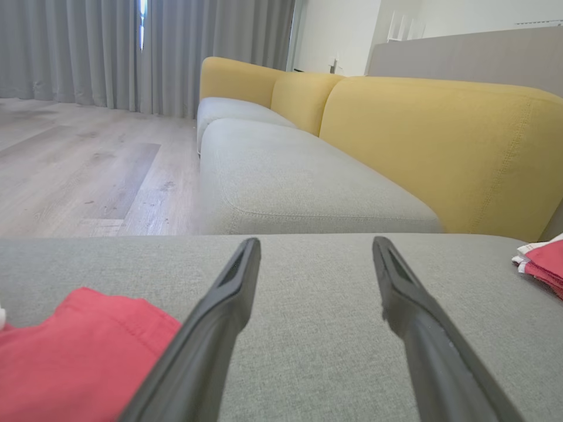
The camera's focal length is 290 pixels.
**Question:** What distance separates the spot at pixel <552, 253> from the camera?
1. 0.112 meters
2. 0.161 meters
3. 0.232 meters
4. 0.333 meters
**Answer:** 4.

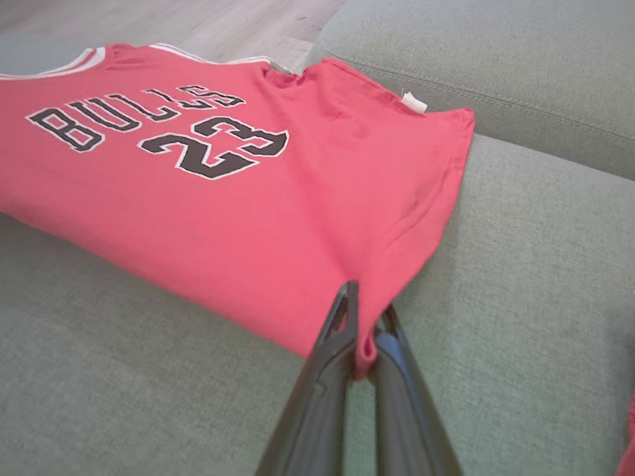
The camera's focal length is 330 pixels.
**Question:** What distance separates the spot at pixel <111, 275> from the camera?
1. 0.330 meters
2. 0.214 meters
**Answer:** 2.

